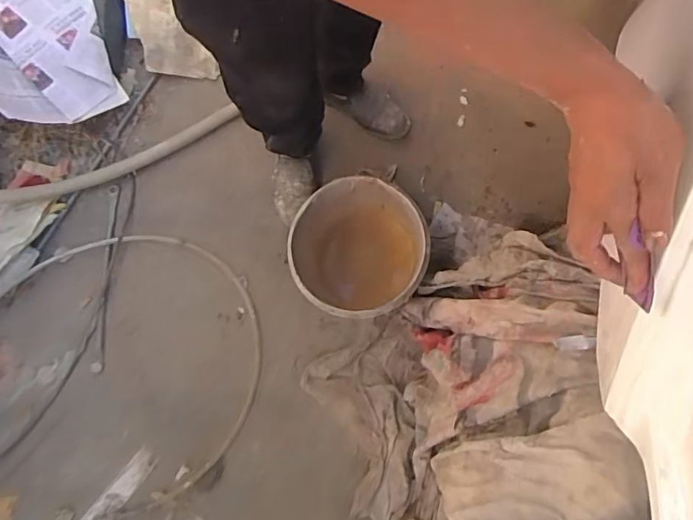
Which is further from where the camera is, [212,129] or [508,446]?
[212,129]

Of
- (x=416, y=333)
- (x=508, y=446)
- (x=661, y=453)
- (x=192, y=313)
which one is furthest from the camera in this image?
(x=192, y=313)

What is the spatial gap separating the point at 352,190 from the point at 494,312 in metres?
0.415

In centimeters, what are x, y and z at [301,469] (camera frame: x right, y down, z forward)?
(-9.5, 46.1, 121.7)

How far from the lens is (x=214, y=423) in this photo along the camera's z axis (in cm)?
123.7

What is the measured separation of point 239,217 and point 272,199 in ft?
0.299

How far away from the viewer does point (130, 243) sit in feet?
4.187

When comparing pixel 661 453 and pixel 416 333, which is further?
pixel 416 333

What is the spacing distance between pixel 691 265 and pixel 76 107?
1231mm

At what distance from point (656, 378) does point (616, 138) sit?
21.8 centimetres

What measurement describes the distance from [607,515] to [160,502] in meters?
0.982

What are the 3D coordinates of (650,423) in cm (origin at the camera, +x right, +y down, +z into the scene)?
(26.4, 14.2, 44.5)

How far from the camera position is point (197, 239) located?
1279 mm

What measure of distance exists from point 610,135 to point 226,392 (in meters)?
1.055

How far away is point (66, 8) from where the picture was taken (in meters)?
1.172

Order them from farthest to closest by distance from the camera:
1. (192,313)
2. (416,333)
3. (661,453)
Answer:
(192,313)
(416,333)
(661,453)

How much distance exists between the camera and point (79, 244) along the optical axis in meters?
1.271

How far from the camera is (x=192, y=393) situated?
1240mm

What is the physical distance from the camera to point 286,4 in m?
0.596

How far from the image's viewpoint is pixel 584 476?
0.595 m

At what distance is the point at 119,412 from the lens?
1.255 metres

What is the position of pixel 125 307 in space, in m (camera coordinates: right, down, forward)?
(-0.499, 0.105, 1.266)
